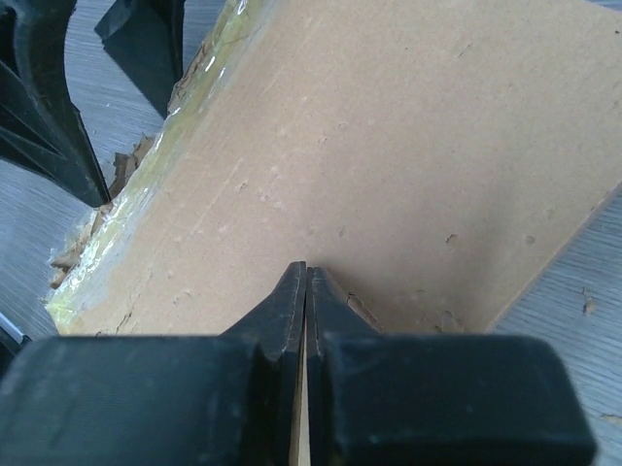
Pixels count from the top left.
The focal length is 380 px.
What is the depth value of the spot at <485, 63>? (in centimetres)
Roughly 15.3 cm.

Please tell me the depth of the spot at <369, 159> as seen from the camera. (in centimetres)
Somewhere near 16.6 cm.

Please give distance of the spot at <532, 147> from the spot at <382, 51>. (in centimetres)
My estimate is 7.5 cm.

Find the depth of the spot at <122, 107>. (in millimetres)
Looks like 321 mm.

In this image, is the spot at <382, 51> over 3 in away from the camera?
yes

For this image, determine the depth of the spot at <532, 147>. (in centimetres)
I'd estimate 14.4 cm.

